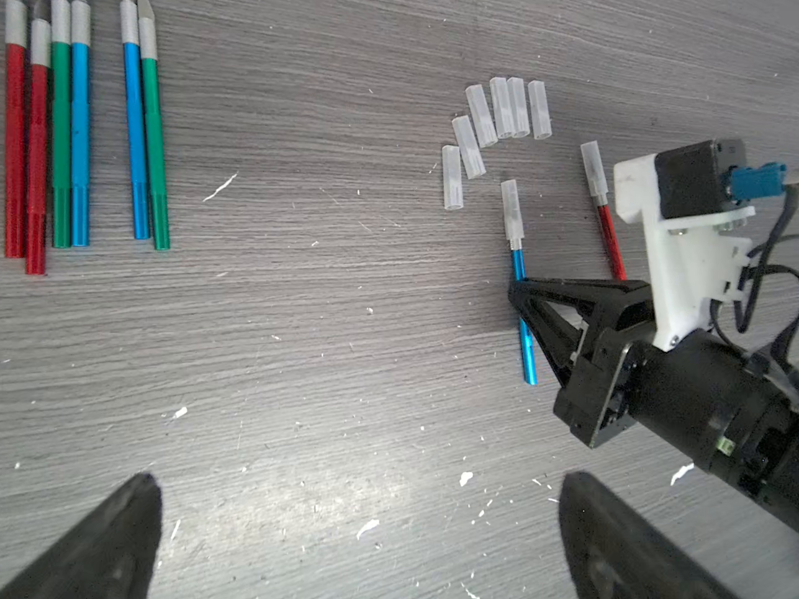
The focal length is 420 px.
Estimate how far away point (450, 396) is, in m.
0.286
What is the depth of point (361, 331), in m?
0.263
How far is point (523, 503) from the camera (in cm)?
30.5
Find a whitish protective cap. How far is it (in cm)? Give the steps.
Position in the image: (485, 127)
Edge pixels: (473, 84), (490, 145)
Span in pixels = √((490 - 473)² + (145 - 84)²) = 63 px
Physical span ≈ 4.3 cm
Distance from the camera = focal length · physical span / span in pixels = 420 · 4.3 / 63 = 28.7 cm
